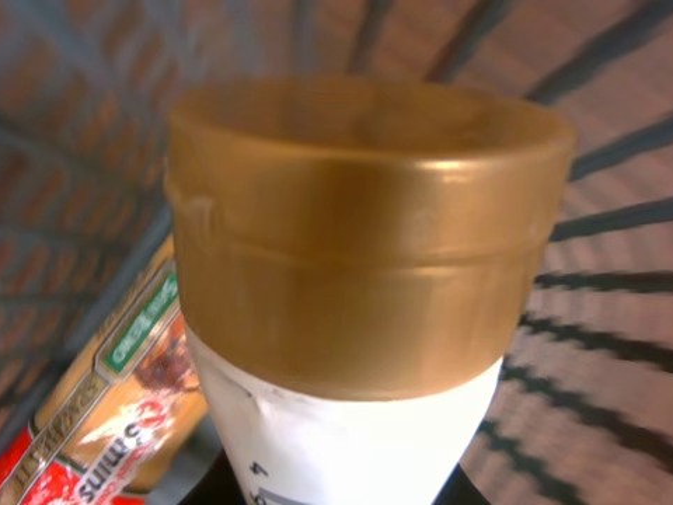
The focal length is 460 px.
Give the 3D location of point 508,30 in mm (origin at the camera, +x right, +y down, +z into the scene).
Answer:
(55, -71, 147)

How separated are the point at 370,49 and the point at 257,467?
7.17 inches

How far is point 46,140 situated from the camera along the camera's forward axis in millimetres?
168

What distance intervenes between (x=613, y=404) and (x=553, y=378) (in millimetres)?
41

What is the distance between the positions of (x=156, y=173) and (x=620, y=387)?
256mm

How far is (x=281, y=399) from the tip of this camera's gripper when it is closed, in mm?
38

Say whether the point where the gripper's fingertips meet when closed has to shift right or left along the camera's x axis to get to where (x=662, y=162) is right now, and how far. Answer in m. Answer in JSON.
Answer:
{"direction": "right", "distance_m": 0.117}

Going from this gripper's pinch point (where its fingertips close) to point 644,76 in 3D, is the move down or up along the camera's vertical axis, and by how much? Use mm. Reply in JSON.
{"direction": "up", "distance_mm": 85}

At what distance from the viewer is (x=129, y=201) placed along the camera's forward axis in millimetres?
251

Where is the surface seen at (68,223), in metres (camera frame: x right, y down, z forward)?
(-0.128, -0.014, 0.213)

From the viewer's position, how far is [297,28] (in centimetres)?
21.2

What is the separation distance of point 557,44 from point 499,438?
19.7cm

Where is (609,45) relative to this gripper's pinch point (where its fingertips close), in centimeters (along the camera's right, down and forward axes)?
(8.1, -9.3, 3.6)

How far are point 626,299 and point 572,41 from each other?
0.434ft

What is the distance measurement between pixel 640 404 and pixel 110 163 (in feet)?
0.840

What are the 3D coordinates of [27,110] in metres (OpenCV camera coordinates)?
(-0.105, -0.048, 0.150)

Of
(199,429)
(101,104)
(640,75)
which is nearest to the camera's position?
(640,75)

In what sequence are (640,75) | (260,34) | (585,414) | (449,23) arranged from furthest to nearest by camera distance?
(260,34) > (585,414) > (449,23) > (640,75)

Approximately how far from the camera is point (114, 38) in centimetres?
16.4

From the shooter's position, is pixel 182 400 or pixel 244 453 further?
pixel 182 400

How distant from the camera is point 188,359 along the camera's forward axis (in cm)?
27.0

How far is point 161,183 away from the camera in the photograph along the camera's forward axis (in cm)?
27.1

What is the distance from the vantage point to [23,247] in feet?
0.638

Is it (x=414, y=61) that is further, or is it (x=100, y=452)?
(x=100, y=452)

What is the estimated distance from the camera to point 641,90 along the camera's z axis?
139 millimetres

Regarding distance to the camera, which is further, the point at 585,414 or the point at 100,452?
the point at 100,452

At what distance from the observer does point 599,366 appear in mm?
216
